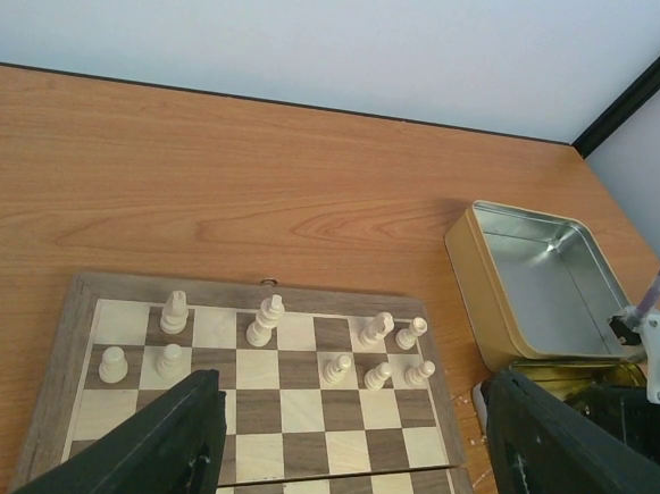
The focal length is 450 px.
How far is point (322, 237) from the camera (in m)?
0.450
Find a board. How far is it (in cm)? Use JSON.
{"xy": [298, 428], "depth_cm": 30.3}
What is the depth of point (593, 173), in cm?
78.0
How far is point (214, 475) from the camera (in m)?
0.088
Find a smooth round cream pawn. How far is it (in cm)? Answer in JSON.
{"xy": [113, 367], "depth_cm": 26.5}
